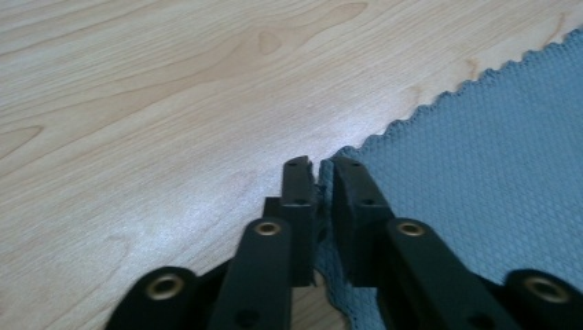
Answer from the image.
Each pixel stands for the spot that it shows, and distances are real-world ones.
How far is the point at column 487, row 171 located from the point at column 146, row 227?
Answer: 134 mm
For this image, determine the depth of the cloth at column 481, row 171.
Answer: 120 mm
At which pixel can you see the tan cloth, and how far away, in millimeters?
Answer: I can't see the tan cloth here.
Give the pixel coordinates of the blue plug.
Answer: There isn't a blue plug in this view.
